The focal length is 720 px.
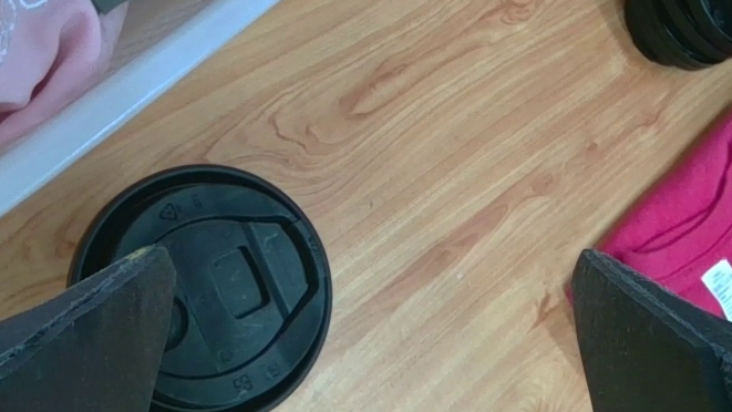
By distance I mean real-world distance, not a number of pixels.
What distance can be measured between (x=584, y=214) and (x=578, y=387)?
0.104m

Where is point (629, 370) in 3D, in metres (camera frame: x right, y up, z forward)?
(0.043, -0.027, 0.117)

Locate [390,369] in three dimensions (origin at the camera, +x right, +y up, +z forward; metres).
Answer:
(0.012, -0.083, 0.370)

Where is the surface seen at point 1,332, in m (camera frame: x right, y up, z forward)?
(-0.050, -0.017, 0.100)

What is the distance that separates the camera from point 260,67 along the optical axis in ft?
1.195

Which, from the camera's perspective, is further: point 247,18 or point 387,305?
point 387,305

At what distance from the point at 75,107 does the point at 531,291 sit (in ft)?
0.920

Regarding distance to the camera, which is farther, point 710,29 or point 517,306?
point 710,29

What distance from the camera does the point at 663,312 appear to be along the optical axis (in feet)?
0.352

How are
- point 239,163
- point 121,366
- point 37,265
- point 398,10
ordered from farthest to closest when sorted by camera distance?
point 398,10, point 239,163, point 37,265, point 121,366

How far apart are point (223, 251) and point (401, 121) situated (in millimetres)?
183

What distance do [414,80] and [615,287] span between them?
29.3cm

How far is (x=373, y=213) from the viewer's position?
0.380 metres

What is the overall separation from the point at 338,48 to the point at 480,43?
0.312 ft

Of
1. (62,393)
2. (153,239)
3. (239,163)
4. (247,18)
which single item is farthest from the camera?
(239,163)

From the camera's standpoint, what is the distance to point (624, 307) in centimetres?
11.9

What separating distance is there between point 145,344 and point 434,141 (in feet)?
0.943

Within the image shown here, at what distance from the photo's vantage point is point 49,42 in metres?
0.224

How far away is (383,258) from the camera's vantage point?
14.91 inches

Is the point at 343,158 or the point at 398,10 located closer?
the point at 343,158

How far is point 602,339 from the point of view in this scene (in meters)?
0.131

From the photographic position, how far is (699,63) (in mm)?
471

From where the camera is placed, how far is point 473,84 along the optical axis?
42.2cm
